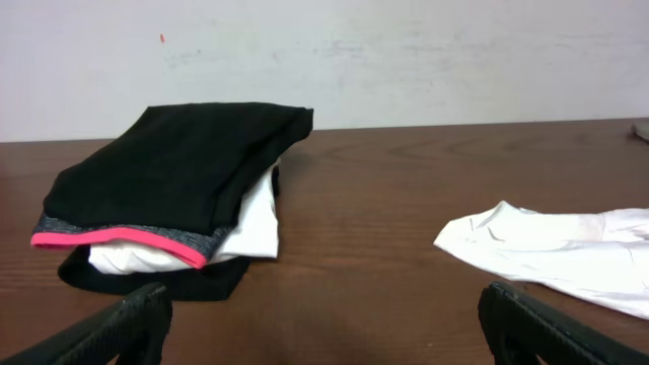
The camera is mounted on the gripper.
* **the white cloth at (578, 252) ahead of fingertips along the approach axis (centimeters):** 18
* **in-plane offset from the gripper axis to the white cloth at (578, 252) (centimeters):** right by 24; down by 13
